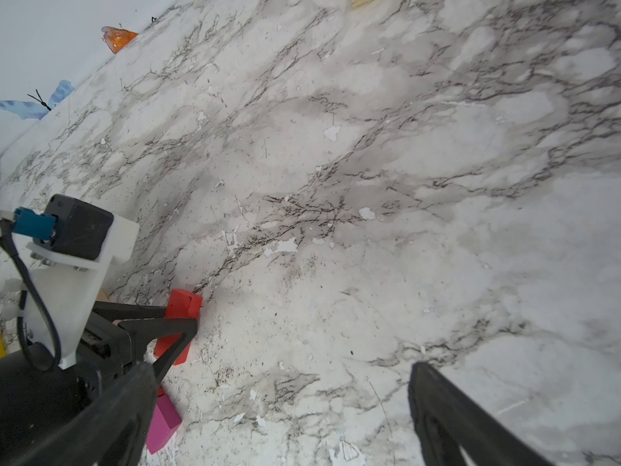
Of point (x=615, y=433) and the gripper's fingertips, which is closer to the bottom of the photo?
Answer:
point (x=615, y=433)
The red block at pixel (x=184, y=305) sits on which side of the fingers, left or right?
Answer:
left
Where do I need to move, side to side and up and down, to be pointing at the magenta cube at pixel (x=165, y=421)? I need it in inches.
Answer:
left 3.9 inches, then down 6.2 inches
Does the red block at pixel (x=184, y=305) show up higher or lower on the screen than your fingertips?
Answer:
higher
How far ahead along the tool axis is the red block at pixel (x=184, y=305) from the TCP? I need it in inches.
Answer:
5.0 inches
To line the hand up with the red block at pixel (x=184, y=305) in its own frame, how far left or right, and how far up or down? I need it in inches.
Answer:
left 3.4 inches, then down 3.1 inches
